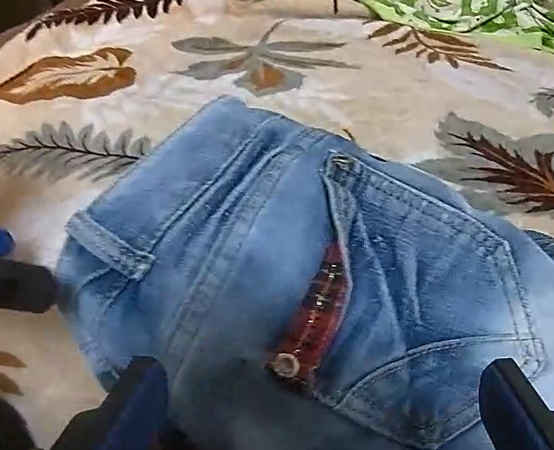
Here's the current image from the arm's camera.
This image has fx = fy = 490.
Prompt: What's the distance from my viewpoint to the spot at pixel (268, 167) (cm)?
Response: 23.6 centimetres

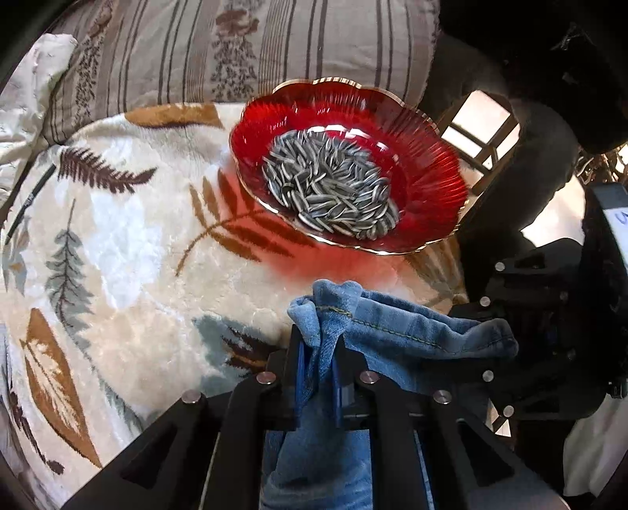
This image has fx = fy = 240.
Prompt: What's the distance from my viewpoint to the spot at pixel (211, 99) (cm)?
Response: 21.6 centimetres

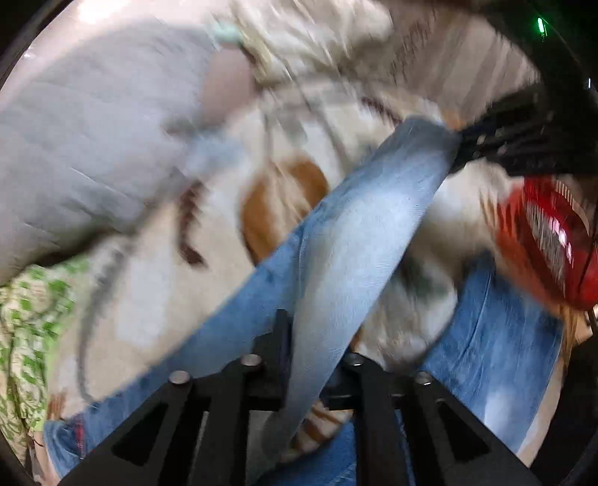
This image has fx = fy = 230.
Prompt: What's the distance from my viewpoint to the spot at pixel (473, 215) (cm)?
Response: 21.1 centimetres

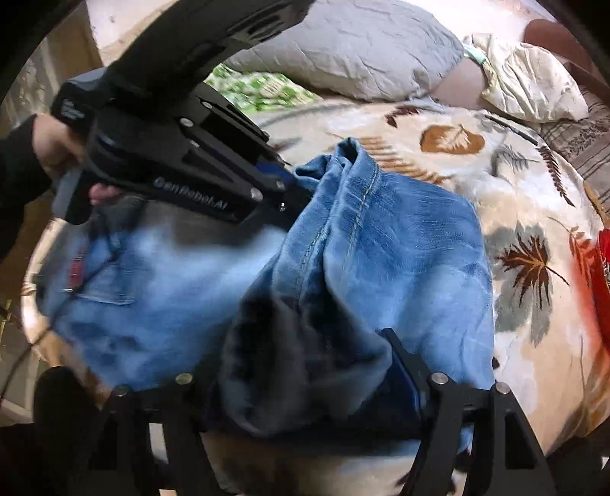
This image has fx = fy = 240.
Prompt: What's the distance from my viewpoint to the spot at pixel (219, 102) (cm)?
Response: 11.7 centimetres

